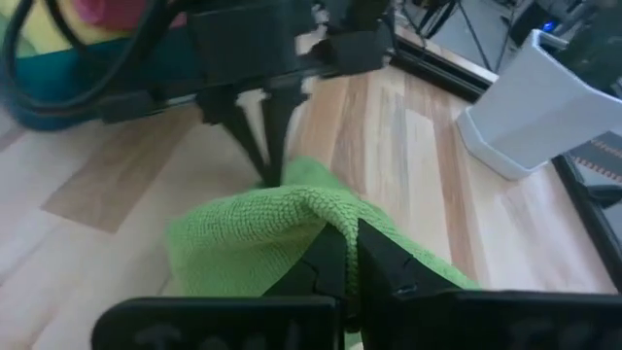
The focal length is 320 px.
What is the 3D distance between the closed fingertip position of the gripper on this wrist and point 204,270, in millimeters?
64

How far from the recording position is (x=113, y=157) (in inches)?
9.09

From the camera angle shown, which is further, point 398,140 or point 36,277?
point 398,140

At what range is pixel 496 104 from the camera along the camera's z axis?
1.289 ft

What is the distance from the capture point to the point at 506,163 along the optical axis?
1.334ft

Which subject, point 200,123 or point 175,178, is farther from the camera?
point 200,123

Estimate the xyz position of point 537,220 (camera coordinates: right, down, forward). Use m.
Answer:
(0.277, 0.053, 0.385)

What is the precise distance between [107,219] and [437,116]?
1.374 feet

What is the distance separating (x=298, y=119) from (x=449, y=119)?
0.821 ft

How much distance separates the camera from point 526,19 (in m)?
4.209

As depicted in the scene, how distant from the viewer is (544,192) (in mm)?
433

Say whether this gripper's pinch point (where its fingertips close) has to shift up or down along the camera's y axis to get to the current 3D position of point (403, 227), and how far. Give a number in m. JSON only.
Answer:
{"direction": "down", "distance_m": 0.028}

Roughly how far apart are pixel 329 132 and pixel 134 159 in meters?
0.188

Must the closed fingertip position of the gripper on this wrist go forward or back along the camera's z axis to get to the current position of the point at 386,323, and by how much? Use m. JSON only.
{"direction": "back", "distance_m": 0.046}

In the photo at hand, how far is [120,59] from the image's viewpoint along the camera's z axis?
6.81 inches

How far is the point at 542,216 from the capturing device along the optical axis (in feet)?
1.291

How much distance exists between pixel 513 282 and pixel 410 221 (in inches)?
4.61

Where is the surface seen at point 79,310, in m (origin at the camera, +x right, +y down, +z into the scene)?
(-0.127, 0.072, 0.169)

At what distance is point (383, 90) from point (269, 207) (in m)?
0.372

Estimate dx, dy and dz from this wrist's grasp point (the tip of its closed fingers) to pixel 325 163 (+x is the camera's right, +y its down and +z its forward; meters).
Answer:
(0.001, -0.031, 0.199)

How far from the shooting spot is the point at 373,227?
0.095 m

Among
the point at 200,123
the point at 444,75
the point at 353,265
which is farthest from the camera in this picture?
the point at 444,75

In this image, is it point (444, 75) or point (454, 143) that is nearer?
point (454, 143)

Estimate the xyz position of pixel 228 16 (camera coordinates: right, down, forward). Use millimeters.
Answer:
(-37, -70, 137)

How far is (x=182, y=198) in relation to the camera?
9.09 inches

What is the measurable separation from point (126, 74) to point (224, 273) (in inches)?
5.22

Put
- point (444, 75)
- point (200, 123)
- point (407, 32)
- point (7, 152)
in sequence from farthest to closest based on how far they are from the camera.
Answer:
point (407, 32) → point (444, 75) → point (200, 123) → point (7, 152)
